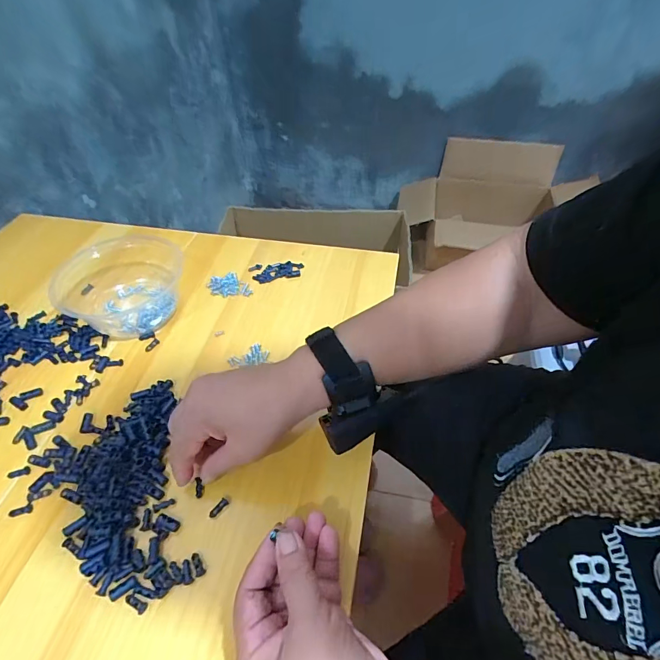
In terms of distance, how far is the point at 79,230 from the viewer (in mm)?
614

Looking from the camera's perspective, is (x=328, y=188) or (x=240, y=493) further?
(x=328, y=188)

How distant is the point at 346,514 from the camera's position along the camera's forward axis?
12.28 inches

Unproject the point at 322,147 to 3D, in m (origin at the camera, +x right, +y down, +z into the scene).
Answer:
(-0.027, -0.624, 1.339)

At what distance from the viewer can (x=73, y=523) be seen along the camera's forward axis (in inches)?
12.12

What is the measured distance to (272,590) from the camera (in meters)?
0.256

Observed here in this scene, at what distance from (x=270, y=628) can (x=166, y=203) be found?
3.249ft

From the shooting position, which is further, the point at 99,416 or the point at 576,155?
the point at 576,155

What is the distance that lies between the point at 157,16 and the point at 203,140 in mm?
298

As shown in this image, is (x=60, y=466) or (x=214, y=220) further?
(x=214, y=220)

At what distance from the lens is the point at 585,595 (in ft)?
0.657

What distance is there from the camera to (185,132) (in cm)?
105.4

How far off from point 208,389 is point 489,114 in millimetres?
1474

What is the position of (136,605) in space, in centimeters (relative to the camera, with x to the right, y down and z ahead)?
(-13.5, 19.3, 27.3)

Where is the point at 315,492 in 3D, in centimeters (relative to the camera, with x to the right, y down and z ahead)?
(-1.3, 13.5, 32.7)

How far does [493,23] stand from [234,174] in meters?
0.837

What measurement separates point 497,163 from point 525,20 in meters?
0.388

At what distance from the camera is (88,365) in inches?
16.40

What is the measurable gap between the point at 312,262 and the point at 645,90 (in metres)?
1.217

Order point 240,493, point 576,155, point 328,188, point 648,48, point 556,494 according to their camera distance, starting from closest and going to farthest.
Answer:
point 556,494 < point 240,493 < point 648,48 < point 576,155 < point 328,188

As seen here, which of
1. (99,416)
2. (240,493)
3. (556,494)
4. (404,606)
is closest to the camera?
(556,494)

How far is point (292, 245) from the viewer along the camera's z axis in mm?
553

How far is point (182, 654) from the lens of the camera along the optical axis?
0.855ft
